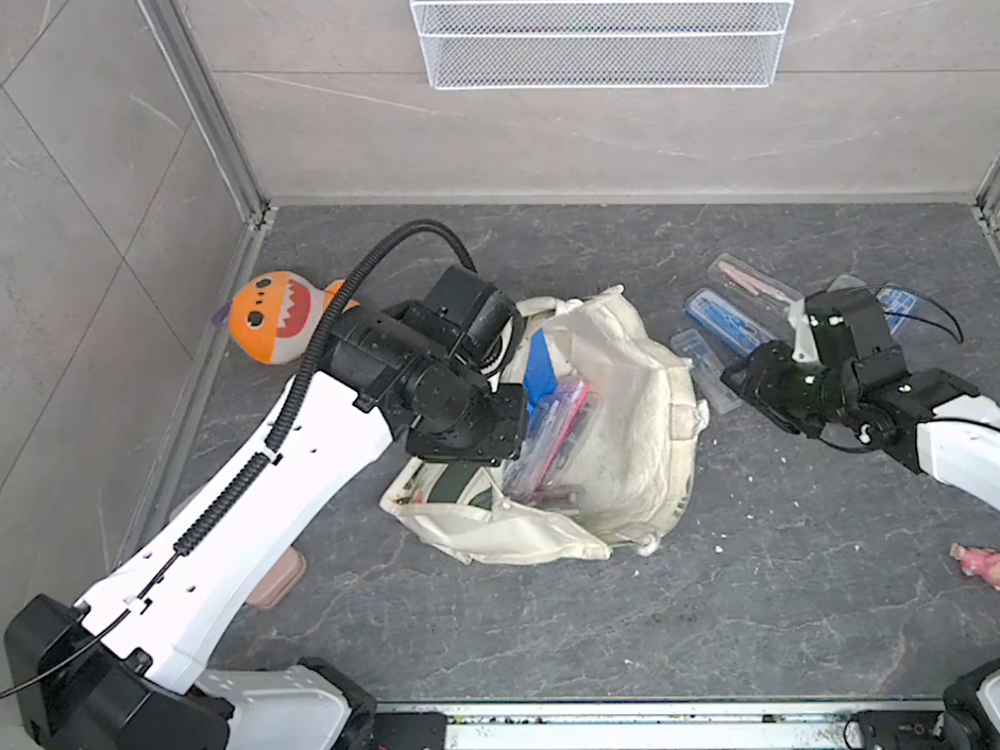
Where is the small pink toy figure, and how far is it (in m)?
(987, 565), 0.842 m
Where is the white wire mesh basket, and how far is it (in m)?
(578, 36), 1.007 m
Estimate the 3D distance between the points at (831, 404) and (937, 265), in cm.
54.6
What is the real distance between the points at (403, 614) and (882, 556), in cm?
53.9
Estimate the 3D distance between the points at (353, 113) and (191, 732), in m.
0.90
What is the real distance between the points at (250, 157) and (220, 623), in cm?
91.2
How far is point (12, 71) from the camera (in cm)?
75.2
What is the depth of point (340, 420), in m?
0.47
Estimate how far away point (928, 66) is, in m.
1.09
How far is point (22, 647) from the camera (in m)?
0.40
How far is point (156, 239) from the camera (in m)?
1.01
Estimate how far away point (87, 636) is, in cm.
43.3
